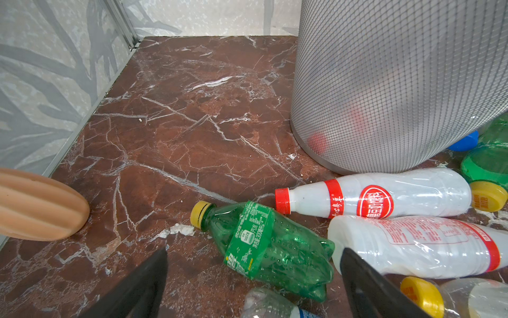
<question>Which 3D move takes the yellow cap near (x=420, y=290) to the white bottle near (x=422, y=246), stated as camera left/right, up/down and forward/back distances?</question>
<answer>6 millimeters to the right, 34 millimeters up and 5 millimeters forward</answer>
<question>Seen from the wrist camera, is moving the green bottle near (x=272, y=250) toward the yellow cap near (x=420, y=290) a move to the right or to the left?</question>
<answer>Right</answer>
